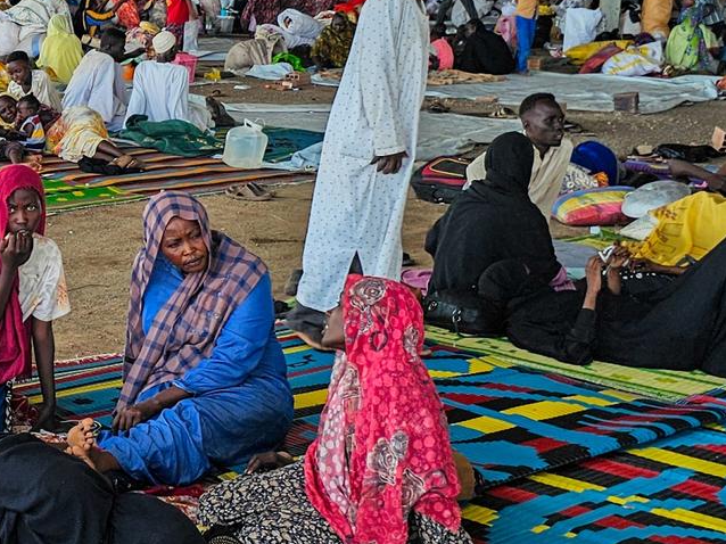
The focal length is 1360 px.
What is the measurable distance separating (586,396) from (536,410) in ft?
0.89

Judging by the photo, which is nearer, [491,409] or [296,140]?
[491,409]

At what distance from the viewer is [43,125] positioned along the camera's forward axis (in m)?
8.94

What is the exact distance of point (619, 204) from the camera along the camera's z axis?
7.12 metres

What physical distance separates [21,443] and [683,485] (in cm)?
180

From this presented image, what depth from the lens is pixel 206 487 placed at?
3500 mm

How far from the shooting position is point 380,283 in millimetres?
2974

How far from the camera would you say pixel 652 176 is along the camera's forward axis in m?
7.95

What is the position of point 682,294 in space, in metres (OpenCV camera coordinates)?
(1.11, 0.08, 4.75)

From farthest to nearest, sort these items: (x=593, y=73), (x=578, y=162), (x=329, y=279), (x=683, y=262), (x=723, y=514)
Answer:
(x=593, y=73)
(x=578, y=162)
(x=683, y=262)
(x=329, y=279)
(x=723, y=514)

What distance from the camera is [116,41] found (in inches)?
380

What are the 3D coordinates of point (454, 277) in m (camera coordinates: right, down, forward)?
(0.35, 0.02, 5.14)

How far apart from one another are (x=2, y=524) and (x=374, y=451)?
0.79m

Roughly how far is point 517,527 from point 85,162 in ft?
18.4

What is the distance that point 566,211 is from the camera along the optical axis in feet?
23.7

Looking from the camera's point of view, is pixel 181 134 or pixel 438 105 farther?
pixel 438 105

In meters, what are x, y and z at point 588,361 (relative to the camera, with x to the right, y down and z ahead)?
(0.79, 0.31, 4.81)

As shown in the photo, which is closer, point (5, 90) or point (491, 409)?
point (491, 409)

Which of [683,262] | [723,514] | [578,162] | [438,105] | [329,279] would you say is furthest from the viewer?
[438,105]

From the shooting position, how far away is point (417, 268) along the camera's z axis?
606cm

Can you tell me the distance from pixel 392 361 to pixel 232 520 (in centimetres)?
56

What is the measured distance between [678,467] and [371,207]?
161 centimetres

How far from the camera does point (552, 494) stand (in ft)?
11.7
